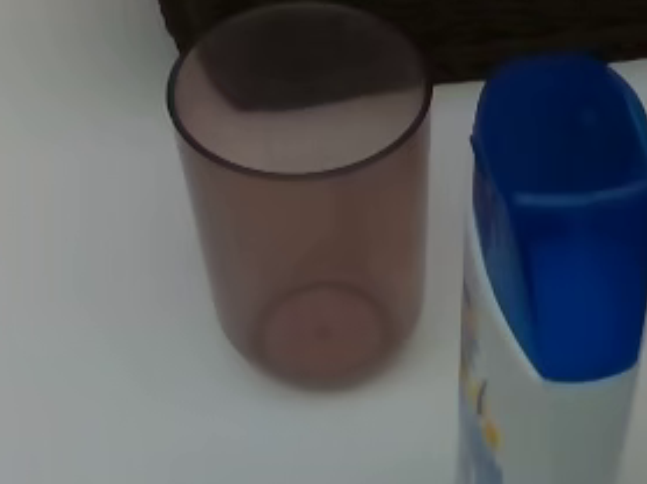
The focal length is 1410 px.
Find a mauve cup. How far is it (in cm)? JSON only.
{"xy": [301, 98], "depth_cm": 40.7}
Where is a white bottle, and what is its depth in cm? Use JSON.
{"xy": [566, 205], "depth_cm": 25.2}
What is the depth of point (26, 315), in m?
0.455
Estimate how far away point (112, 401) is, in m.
0.435
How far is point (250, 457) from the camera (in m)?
0.423
